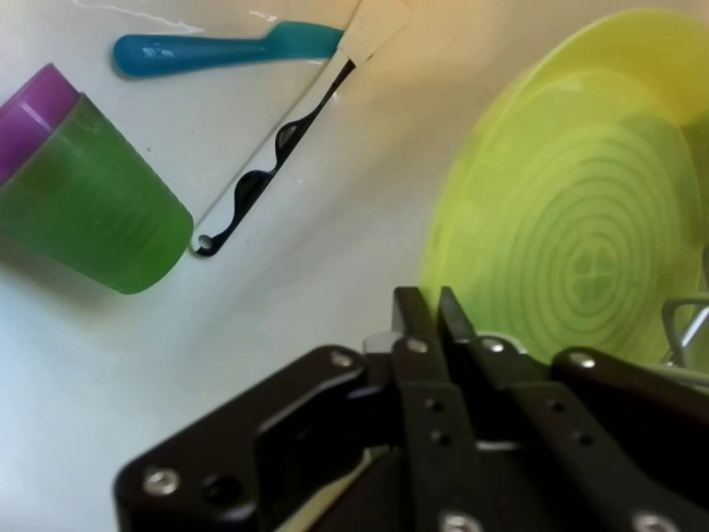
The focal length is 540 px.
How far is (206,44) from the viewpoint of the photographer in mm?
323

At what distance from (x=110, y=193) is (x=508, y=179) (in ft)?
0.57

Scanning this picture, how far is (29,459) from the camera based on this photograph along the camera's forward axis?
11.02 inches

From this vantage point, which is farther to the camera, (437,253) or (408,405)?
(437,253)

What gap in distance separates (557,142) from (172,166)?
0.727 ft

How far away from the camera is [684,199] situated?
23.1cm

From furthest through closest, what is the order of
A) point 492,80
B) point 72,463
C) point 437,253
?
point 492,80 > point 72,463 > point 437,253

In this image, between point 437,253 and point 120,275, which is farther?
point 120,275

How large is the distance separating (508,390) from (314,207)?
10.93 inches

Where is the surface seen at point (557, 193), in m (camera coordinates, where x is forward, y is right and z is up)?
(0.201, 0.073, 0.026)

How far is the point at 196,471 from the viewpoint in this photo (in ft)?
0.28

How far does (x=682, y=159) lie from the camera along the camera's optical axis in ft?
0.74

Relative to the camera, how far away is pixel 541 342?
8.47 inches

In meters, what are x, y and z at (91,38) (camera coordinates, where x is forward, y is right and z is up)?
(0.291, -0.144, 0.125)

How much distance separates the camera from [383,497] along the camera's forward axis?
8.4 cm

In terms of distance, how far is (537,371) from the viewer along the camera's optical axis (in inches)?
4.82

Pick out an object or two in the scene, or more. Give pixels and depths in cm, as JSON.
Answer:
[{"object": "yellow lid", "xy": [592, 170], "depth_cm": 20.5}, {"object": "blue knife", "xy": [194, 55], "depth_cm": 32.0}]

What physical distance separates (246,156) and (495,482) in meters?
0.29
